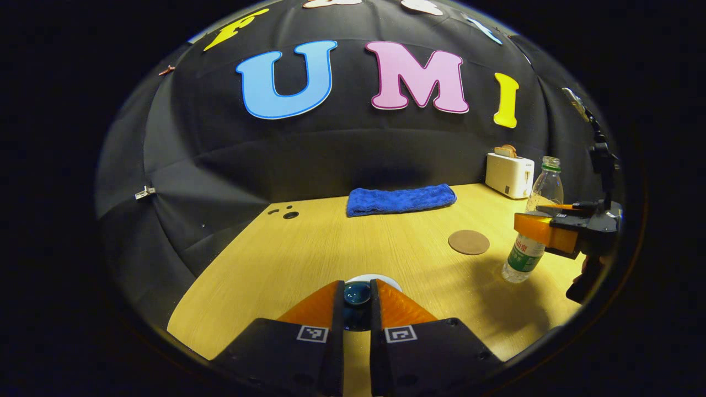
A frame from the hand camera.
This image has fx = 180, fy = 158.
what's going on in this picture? a fisheye view shows a gripper holding something dark over a light wooden table, with another gripper at a plastic bottle and colorful letters on a black cloth behind.
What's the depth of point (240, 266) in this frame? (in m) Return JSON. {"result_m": 0.301}
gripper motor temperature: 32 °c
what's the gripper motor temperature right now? the gripper motor is at 32 °c.
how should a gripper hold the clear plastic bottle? grip it gently around the middle so the thin plastic doesn't get crushed.
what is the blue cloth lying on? the wooden table
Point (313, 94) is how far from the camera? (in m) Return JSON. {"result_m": 0.418}
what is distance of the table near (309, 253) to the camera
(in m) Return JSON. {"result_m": 0.349}
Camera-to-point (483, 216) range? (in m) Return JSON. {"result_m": 0.384}
